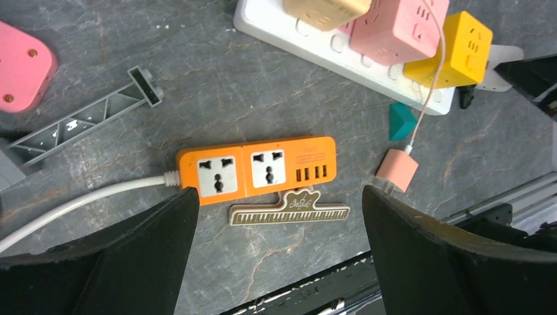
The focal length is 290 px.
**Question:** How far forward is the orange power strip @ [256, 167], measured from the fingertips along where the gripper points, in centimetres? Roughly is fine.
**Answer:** 8 centimetres

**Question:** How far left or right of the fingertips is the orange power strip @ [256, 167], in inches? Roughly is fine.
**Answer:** 1 inch to the left

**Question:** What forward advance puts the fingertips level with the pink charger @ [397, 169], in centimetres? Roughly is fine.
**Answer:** 13 centimetres

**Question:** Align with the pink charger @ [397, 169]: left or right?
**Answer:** right

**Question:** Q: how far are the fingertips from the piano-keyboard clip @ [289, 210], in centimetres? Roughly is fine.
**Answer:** 17 centimetres

